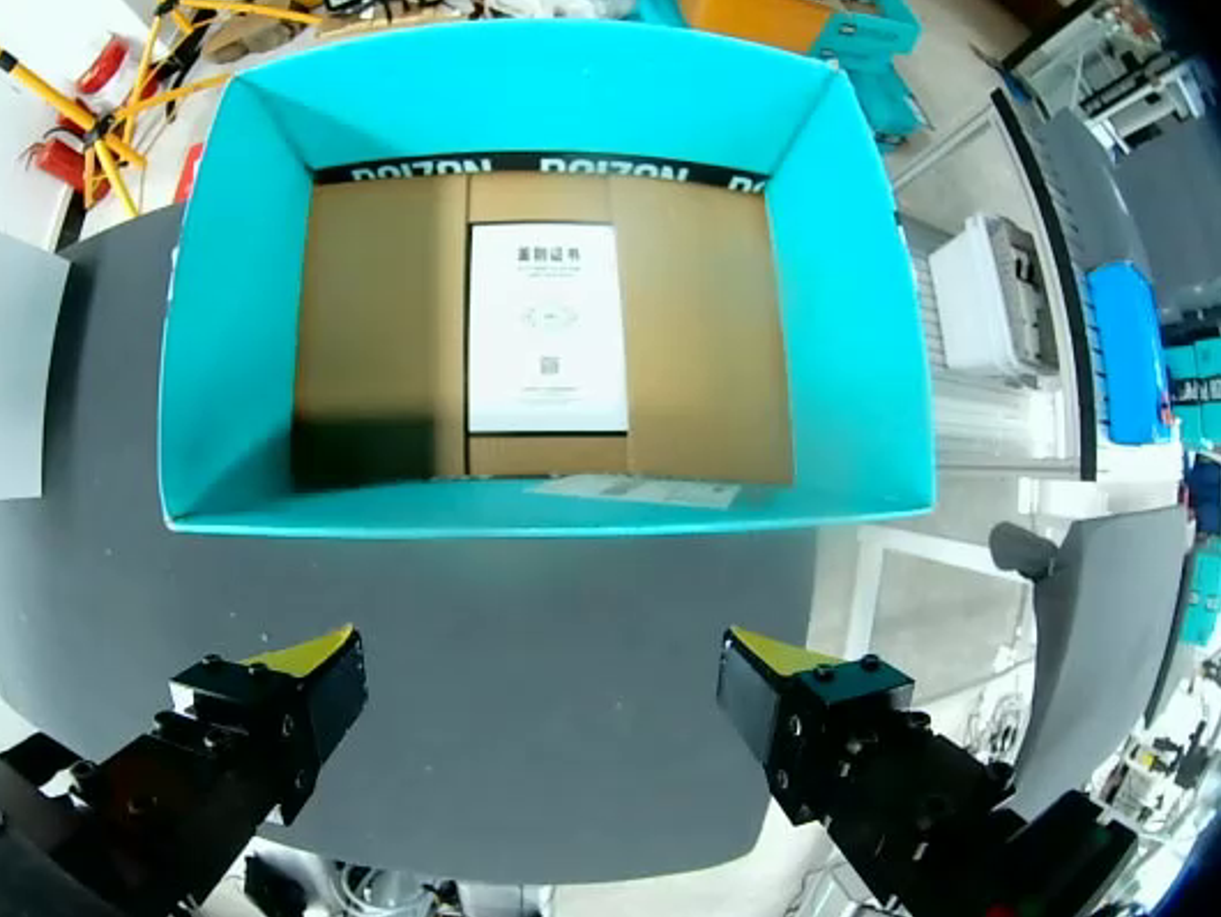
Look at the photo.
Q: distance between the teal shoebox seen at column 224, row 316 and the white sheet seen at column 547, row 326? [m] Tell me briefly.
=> I'd say 0.223 m.
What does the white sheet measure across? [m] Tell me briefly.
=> Best guess: 0.113 m.
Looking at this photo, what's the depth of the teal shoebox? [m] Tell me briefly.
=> Maybe 0.238 m.
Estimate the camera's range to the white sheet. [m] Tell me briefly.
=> Its depth is about 0.344 m.
